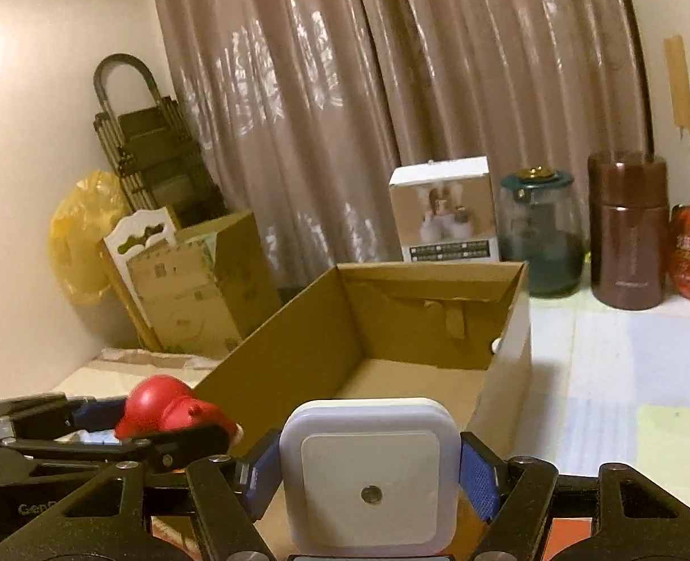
Depth reading at pixel (343, 256)? Tell me briefly.

About 186.6 centimeters.

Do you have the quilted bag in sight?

no

